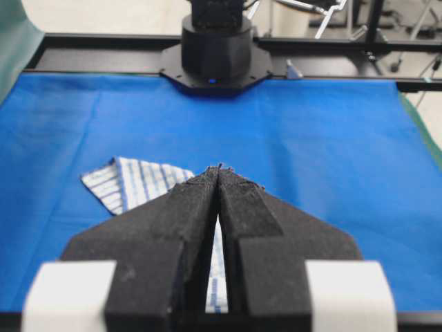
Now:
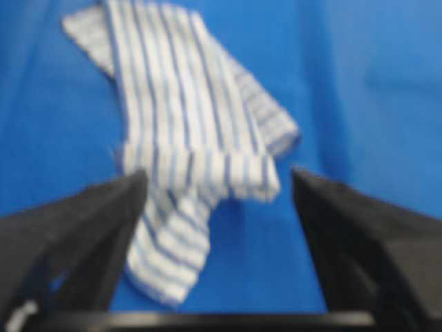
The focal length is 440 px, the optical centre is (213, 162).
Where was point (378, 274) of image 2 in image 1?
on the gripper
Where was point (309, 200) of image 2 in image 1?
on the gripper
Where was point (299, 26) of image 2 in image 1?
[269, 178]
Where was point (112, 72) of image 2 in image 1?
[120, 212]
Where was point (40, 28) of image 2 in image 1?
[63, 180]
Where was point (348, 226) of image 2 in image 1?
on the gripper
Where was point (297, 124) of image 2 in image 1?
hidden
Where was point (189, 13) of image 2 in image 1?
[182, 169]
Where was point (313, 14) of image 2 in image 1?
[279, 170]
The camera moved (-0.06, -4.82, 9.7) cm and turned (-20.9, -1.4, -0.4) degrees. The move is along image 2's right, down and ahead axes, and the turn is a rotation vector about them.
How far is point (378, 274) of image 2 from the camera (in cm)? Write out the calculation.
In image 1: it moves with the camera, so can't triangulate
Depth ≈ 9.2 cm
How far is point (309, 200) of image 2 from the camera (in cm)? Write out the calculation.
In image 1: it moves with the camera, so can't triangulate
Depth ≈ 14.3 cm
